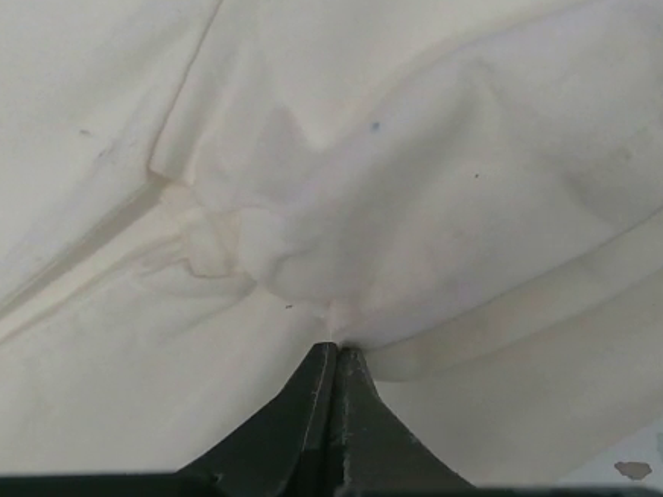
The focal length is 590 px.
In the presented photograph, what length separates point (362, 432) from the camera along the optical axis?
0.294 feet

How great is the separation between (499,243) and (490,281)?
0.010 meters

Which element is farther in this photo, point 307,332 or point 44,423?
point 44,423

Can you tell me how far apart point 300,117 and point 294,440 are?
0.294ft

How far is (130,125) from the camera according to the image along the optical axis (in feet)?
0.536

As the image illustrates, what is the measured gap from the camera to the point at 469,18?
0.144m

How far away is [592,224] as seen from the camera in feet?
0.465

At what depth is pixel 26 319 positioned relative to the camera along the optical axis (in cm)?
18.9

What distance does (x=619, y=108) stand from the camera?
0.130m

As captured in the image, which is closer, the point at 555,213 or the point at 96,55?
the point at 555,213

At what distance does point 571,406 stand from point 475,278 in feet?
0.179

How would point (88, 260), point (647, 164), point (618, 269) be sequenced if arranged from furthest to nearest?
point (88, 260)
point (618, 269)
point (647, 164)

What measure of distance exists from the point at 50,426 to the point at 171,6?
135mm

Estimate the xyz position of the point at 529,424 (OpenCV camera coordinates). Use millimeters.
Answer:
(59, 52, 170)

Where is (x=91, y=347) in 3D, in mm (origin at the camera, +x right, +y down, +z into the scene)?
(-74, 31, 187)

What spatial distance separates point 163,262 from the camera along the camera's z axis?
0.558 feet

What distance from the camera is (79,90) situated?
17.3 cm

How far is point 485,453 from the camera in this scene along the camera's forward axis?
0.174 meters

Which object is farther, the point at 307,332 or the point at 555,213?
the point at 307,332

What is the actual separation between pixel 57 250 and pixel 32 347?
0.109 feet

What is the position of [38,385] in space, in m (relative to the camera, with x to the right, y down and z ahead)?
(-0.093, 0.044, 0.193)

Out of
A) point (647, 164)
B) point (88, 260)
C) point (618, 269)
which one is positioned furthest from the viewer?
point (88, 260)
